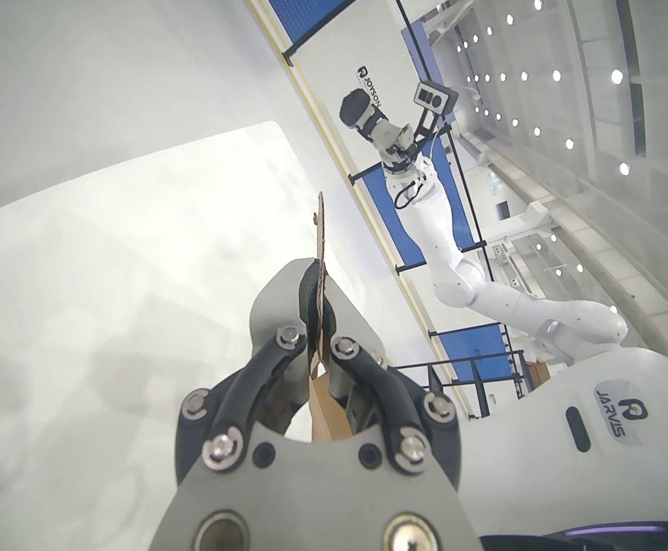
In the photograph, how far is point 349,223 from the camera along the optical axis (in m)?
2.70

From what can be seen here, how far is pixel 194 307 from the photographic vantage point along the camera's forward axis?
31.6 cm

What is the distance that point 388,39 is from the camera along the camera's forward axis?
217.6cm

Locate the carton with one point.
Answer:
[321,235]

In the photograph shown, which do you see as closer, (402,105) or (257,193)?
(257,193)

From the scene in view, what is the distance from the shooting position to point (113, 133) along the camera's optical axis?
0.87 m

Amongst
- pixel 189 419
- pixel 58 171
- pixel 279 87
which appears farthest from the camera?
pixel 279 87

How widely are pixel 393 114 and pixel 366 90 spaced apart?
368 millimetres

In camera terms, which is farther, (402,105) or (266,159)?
(402,105)

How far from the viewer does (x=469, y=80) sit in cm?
515.1

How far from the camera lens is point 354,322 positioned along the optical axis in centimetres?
10.2

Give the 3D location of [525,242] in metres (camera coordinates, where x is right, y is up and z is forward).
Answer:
(4.196, 0.768, 4.893)

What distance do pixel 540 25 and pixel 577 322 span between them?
556.7cm

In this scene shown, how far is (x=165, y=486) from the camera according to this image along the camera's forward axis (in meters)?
0.23

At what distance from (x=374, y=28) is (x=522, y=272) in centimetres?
489.6

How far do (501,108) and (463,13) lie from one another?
1983mm

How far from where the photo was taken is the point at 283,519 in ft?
0.15

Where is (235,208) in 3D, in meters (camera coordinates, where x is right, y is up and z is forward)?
(-0.144, 0.124, 0.429)
